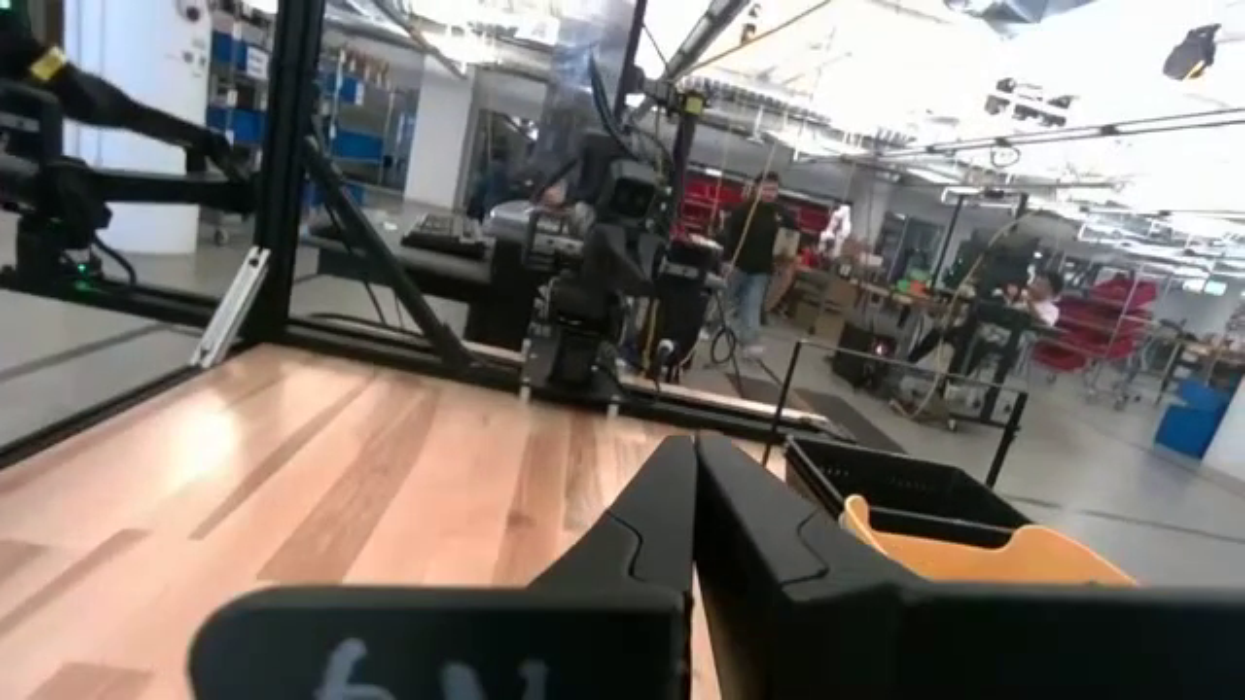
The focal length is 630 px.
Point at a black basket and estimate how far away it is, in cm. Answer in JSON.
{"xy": [897, 485], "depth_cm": 49.8}
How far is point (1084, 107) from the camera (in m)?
4.747
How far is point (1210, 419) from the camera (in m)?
5.313
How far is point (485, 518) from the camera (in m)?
0.486
